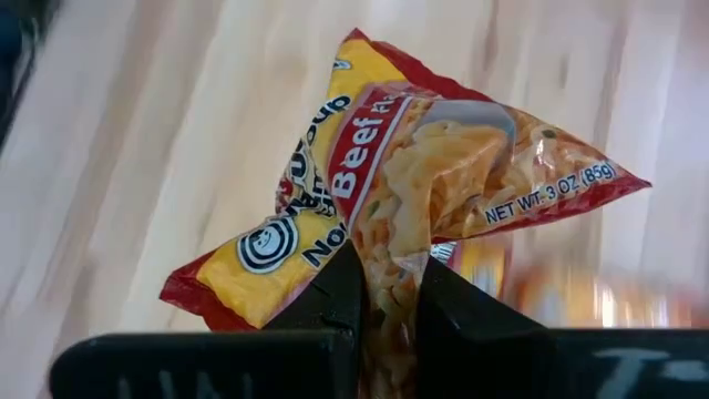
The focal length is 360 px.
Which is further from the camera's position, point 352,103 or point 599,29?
point 599,29

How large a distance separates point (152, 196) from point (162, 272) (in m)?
0.062

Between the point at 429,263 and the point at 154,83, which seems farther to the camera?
the point at 154,83

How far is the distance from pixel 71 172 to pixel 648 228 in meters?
0.480

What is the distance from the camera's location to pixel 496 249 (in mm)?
273

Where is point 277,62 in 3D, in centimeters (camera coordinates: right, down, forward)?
(-6.3, -11.9, 31.3)

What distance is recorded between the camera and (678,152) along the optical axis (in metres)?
0.305

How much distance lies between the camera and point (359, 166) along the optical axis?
0.093 m

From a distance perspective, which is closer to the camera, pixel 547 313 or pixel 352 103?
pixel 352 103

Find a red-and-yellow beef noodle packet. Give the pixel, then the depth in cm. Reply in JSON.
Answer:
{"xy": [410, 190], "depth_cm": 8.1}

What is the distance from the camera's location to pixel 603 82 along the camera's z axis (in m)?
0.313

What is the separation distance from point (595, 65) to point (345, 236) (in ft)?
1.057

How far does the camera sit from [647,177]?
0.302 m

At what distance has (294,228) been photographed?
120 millimetres

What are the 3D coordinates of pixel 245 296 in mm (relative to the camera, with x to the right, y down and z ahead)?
(-34, 31, 119)

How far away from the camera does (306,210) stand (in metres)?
0.120

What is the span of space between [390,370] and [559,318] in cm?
22.5

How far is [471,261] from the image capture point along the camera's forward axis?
0.267 metres
